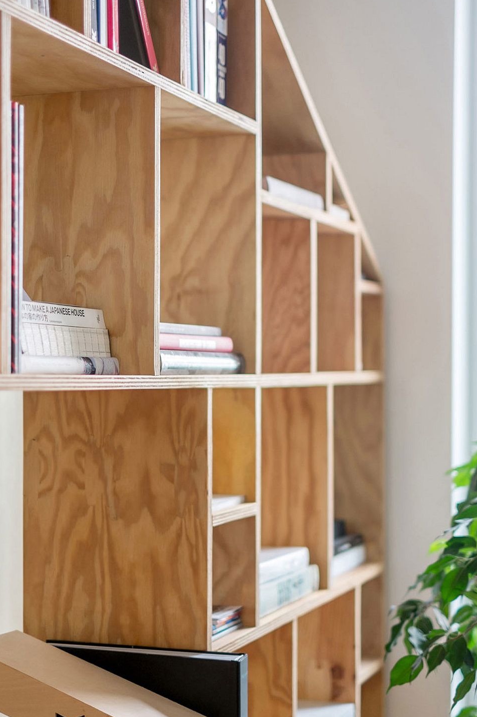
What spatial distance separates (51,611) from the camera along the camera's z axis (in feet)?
4.65

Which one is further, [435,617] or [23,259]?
[435,617]

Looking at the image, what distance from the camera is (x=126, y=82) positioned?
1.24 m

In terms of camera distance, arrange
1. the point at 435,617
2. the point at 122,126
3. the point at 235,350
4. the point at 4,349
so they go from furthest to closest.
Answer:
the point at 435,617 > the point at 235,350 > the point at 122,126 > the point at 4,349

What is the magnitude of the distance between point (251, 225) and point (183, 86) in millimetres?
289

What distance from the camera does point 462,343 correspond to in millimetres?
2257

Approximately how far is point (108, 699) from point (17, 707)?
4.6 inches

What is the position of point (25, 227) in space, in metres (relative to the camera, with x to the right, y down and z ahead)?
(-0.29, -0.18, 1.31)

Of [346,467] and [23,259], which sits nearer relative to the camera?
[23,259]

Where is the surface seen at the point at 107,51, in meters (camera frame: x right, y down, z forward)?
(-0.16, -0.36, 1.15)

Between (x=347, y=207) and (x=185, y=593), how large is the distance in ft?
3.19

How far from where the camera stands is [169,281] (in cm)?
160

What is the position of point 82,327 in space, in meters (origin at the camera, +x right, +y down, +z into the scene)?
(-0.19, -0.04, 1.20)

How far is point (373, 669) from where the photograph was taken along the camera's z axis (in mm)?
2104

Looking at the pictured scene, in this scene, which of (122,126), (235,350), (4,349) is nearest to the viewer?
(4,349)

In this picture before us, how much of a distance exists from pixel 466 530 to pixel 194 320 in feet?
3.12

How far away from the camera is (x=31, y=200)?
1.31 meters

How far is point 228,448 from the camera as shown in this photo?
158 centimetres

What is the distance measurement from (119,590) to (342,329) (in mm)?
866

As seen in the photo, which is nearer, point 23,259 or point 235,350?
point 23,259

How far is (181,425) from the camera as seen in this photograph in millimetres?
1382

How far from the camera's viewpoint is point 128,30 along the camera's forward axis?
125 cm

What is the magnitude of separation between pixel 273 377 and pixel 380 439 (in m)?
0.66
